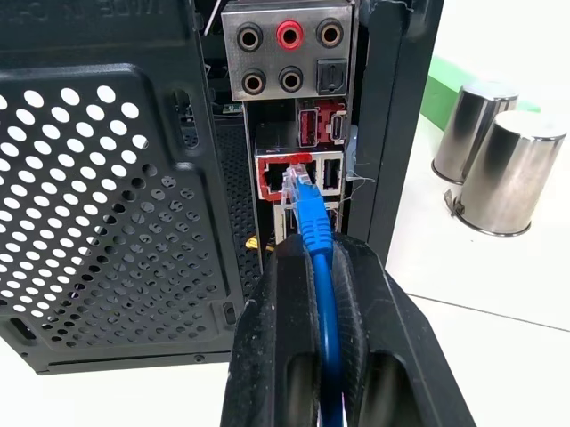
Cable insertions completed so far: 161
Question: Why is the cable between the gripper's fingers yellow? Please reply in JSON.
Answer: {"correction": "The cable between the gripper's fingers is not yellow", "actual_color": "blue"}

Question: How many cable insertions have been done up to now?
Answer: So far, 161 cable insertions have been completed.

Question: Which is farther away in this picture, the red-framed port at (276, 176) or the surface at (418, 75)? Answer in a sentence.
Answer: The red-framed port at (276, 176) is further.

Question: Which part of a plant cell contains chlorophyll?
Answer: The chloroplasts

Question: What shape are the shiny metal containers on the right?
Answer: Roughly cylindrical

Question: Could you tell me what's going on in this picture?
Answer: A dark gripper is holding a network-style cable in front of the rear ports of a black computer case. The case has a perforated panel on the left, and two shiny metal containers stand on the white surface to the right.

